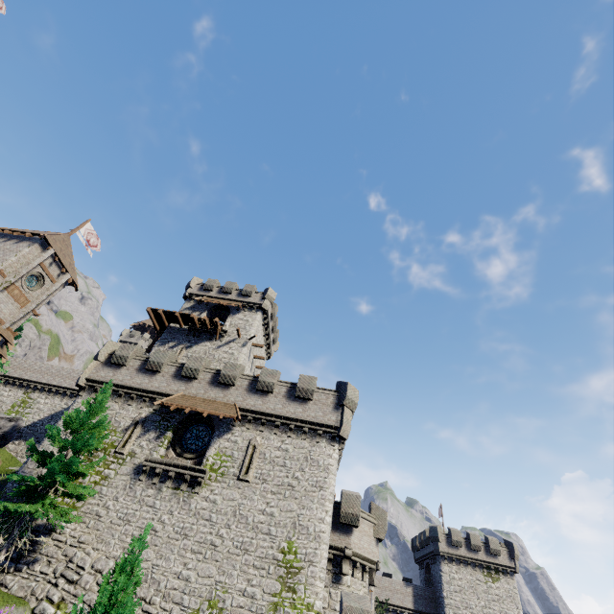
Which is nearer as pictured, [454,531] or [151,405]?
[151,405]

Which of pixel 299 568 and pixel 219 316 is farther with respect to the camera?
pixel 219 316

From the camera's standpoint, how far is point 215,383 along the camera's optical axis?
23.6m

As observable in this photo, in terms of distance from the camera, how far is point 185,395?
22.7 meters

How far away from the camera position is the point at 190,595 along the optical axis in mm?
15398

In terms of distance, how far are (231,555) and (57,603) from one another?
8.08 metres

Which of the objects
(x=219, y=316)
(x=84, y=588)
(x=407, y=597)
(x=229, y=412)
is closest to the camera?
(x=84, y=588)

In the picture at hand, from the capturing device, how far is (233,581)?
15797mm

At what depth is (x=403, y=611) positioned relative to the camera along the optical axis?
40.1 metres

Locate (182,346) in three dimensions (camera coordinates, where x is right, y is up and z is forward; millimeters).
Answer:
(-13342, -4276, 32969)

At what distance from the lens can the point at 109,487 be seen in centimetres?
1869

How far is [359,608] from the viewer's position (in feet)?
45.6

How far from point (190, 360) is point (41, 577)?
1354 centimetres

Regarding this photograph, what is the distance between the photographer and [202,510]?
17969mm

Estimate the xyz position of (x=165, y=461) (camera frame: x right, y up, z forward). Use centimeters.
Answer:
(-889, -974, 1930)

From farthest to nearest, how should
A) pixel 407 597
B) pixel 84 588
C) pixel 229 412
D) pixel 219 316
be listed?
1. pixel 407 597
2. pixel 219 316
3. pixel 229 412
4. pixel 84 588

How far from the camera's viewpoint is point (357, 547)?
68.1ft

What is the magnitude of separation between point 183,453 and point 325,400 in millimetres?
10341

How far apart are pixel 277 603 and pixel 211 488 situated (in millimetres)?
6704

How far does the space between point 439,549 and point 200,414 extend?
41548 mm

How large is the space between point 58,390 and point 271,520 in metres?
34.7

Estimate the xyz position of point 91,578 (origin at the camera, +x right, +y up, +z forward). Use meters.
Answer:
(-10.75, -13.53, 15.33)

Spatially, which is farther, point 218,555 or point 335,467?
point 335,467
